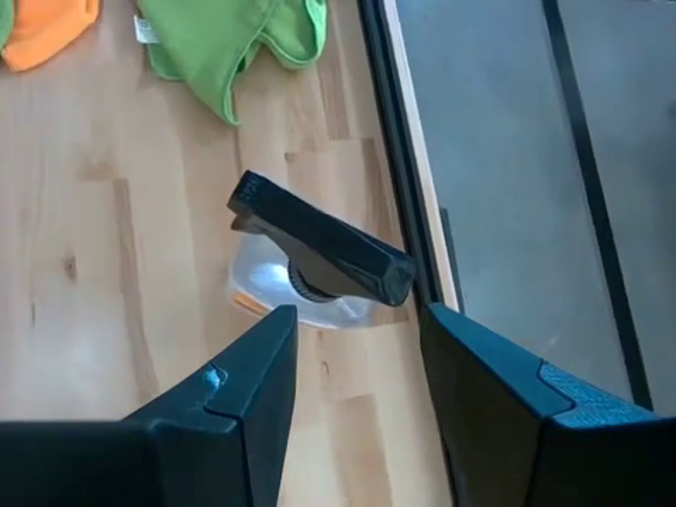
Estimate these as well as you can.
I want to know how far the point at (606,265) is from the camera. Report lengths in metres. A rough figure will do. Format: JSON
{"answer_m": 1.6}

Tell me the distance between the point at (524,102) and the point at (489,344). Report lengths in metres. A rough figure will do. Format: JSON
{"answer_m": 1.7}

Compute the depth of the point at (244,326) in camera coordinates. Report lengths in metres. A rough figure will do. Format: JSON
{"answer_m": 0.4}

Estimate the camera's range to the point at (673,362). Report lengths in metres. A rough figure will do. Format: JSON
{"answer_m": 1.6}

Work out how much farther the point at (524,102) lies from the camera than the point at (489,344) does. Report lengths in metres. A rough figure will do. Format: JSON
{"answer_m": 1.5}

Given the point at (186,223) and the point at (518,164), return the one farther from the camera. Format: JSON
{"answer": "point at (518,164)"}

